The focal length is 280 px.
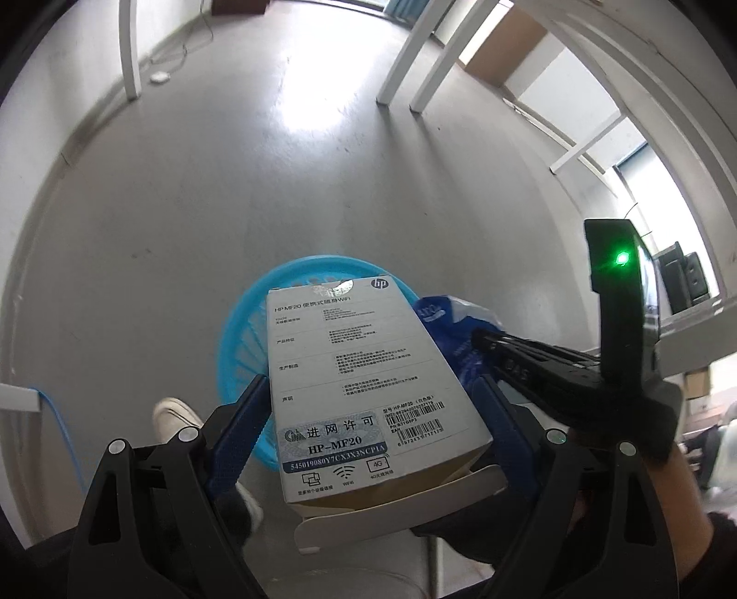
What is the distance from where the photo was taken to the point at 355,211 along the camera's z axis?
0.696 m

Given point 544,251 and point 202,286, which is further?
point 544,251

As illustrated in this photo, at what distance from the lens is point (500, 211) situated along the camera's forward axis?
93.7 cm

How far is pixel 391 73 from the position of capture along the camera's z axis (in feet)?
2.590

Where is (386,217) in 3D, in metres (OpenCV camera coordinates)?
(0.039, -0.234, 0.725)

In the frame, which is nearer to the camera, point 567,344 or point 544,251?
point 567,344

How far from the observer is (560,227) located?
1128mm

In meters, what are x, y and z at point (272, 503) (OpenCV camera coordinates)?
(-0.188, 0.377, 0.418)

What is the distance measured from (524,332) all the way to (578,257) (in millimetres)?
722

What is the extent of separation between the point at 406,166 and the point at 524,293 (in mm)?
568

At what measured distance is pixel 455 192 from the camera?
2.864 feet

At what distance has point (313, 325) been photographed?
0.446 ft

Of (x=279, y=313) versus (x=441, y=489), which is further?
(x=279, y=313)

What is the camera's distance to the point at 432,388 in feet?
0.366

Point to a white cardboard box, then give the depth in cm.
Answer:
(364,383), 11.2 cm

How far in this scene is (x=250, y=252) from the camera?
565mm

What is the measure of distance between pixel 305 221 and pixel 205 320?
0.321 meters
